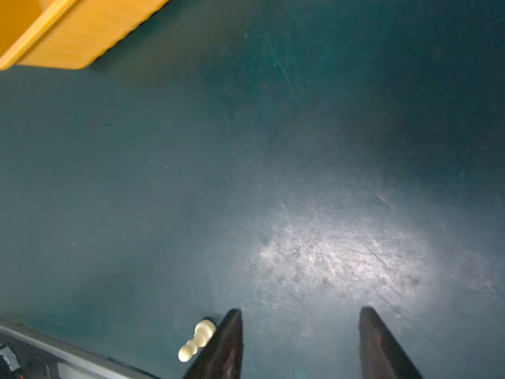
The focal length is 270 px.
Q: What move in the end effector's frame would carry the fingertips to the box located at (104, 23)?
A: left by 5.7 in, up by 3.7 in, forward by 6.5 in
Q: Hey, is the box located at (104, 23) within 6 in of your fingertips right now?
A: no
